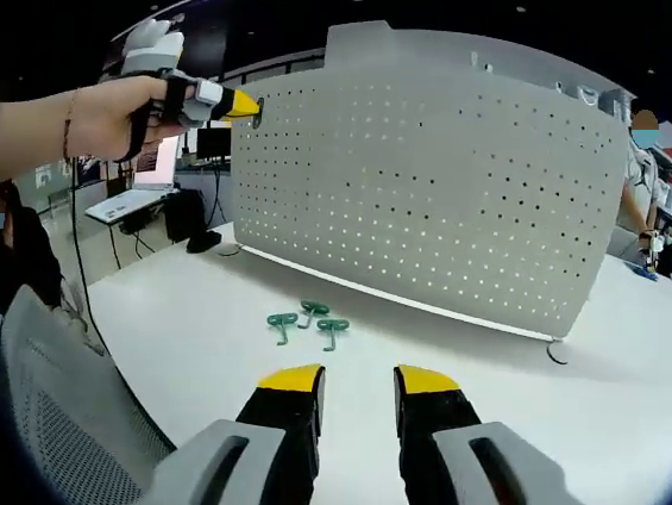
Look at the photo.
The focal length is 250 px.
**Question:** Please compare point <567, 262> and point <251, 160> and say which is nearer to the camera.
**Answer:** point <567, 262>

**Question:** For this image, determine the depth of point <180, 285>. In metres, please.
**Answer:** around 0.414 meters

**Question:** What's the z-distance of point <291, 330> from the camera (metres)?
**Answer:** around 0.340 meters

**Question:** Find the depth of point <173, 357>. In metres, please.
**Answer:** around 0.261 meters

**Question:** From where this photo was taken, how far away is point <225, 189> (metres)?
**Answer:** around 2.297 meters

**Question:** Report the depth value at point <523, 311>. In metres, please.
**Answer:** around 0.305 meters

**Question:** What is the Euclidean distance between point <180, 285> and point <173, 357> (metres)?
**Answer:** around 0.190 meters

